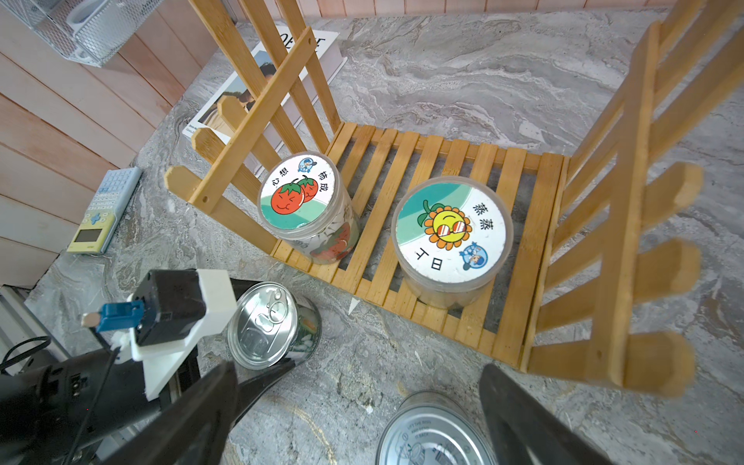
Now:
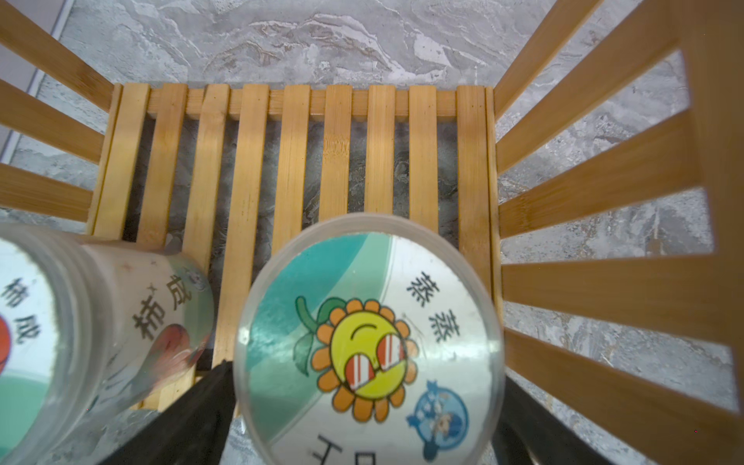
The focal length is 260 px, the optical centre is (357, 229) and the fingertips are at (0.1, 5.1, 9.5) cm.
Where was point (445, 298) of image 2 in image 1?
[489, 214]
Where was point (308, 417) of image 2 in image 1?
[417, 241]
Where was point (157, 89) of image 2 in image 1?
[360, 127]
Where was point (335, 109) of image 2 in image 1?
[455, 151]
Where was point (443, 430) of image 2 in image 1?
[474, 261]
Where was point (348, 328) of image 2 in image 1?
[442, 215]
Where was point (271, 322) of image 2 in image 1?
[411, 206]
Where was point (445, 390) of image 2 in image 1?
[479, 247]
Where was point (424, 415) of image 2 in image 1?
[467, 253]
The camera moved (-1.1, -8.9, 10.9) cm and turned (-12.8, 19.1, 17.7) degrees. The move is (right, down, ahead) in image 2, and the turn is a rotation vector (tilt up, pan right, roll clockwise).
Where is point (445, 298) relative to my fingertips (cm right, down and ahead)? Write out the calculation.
Match in image 1: (489, 214)
Lens distortion: small
Without the rotation = (489, 214) rotated by (12.8, -19.1, -17.7) degrees = (379, 134)
Shift in y = 134 - 298 = -164 px
Pixels from centre = 134 - 229 = -95 px
Depth = (focal length * move down - pixels from centre * move ahead) / shift = (260 * (-8.9) - (-95) * 10.9) / (-164) = (-2314 - (-1035.5)) / (-164) = -1278.5 / (-164) = 7.8 cm
Right of the camera ~ 2.6 cm
Down from the camera ~ 1.9 cm
From the fingertips = (right, down, depth) - fingertips = (2.6, 1.9, 7.8) - (0.1, 5.1, 9.5) = (2.5, -3.2, -1.7) cm
Between the fingers? no
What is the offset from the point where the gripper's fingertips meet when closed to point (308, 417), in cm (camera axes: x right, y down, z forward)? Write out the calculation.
Match in image 1: (417, 241)
Lens distortion: small
Without the rotation = (417, 241) rotated by (12.8, -19.1, -17.7) degrees = (322, 178)
Shift in y = 178 - 417 = -239 px
Pixels from centre = 178 - 229 = -51 px
Depth = (focal length * move down - pixels from centre * move ahead) / shift = (260 * (-8.9) - (-51) * 10.9) / (-239) = (-2314 - (-555.9)) / (-239) = -1758.1 / (-239) = 7.4 cm
Right of the camera ~ -1.4 cm
Down from the camera ~ 5.1 cm
From the fingertips = (right, down, depth) - fingertips = (-1.4, 5.1, 7.4) - (0.1, 5.1, 9.5) = (-1.5, 0.0, -2.1) cm
Between the fingers? maybe
